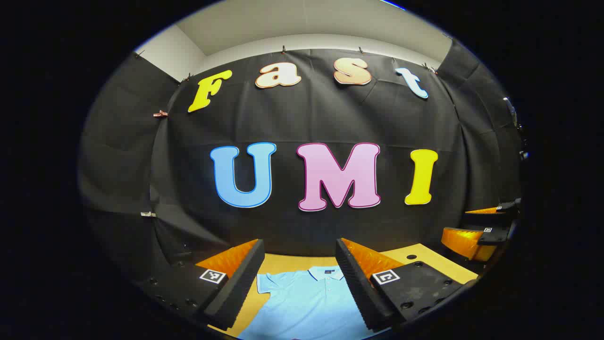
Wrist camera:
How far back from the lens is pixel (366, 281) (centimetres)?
Maybe 6.4 cm.
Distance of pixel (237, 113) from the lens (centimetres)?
Roughly 66.5 cm.
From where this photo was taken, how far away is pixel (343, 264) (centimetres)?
About 10.8 cm.
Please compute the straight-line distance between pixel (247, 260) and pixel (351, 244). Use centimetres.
approx 9.7 cm
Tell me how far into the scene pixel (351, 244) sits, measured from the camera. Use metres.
It's 0.129 m away.
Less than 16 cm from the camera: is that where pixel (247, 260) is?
Yes.
